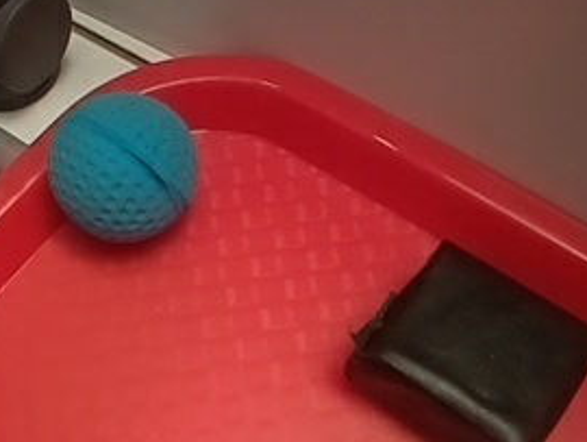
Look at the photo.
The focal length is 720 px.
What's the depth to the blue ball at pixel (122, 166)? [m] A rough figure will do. Maybe 0.18 m.
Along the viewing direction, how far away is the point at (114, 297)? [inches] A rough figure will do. Somewhere near 8 in.
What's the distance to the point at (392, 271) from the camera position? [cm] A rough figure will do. It's roughly 21 cm from the lens.
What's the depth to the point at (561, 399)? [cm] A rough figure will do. The depth is 17 cm.
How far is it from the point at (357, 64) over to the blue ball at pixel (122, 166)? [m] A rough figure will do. About 0.07 m, straight-line.
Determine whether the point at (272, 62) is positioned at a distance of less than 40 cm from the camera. yes
